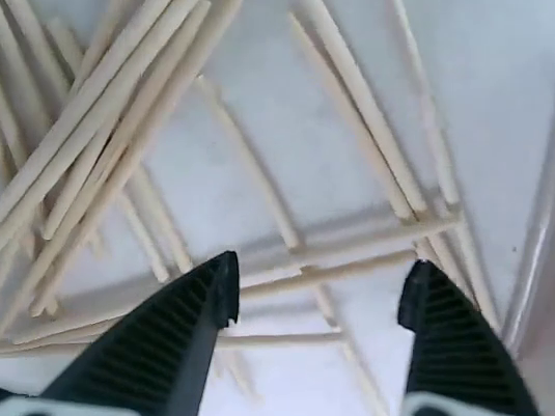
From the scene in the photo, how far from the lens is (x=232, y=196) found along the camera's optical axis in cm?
17.8

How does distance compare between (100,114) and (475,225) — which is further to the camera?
(475,225)

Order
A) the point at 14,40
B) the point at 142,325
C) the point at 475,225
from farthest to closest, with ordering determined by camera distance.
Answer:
1. the point at 475,225
2. the point at 14,40
3. the point at 142,325

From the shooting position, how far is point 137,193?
6.95 inches

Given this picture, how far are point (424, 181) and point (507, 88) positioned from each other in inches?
1.58

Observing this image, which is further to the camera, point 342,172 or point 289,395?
point 289,395

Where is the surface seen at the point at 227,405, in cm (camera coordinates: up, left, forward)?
(-9.9, 2.5, 23.6)

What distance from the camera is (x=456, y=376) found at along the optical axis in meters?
0.09

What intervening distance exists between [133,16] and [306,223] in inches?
3.74

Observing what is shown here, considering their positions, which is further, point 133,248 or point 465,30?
point 133,248

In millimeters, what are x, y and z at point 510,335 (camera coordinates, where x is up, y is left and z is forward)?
(-55, -101, 212)

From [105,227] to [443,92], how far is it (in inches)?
5.27

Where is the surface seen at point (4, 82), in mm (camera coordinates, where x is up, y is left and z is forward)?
(43, 93, 156)

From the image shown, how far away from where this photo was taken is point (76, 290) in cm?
19.9

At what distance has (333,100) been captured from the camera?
16.1 centimetres

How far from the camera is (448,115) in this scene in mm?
164

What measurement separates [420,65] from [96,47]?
10.6cm

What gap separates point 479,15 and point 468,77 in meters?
0.02

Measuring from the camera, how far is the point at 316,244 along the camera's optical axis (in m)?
0.19

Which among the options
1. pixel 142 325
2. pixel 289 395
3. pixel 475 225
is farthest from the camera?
pixel 289 395

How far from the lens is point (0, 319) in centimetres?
20.7

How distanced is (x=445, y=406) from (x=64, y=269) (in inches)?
6.37

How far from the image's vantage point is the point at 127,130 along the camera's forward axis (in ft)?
0.52
